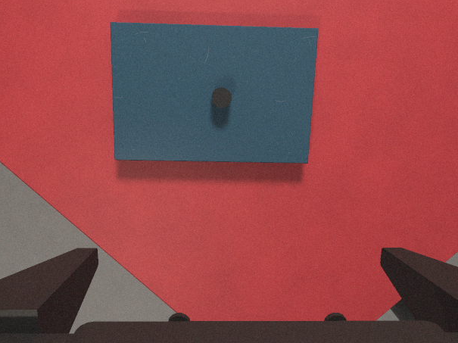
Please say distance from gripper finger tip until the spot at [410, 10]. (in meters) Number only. 0.369
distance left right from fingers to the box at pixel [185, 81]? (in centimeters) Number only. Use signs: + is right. -3.5
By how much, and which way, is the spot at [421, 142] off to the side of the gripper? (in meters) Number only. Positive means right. 0.214
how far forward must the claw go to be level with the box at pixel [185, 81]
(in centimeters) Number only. 26.5
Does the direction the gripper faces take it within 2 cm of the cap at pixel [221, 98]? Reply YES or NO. NO
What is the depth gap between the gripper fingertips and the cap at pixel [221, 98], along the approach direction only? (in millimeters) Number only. 247
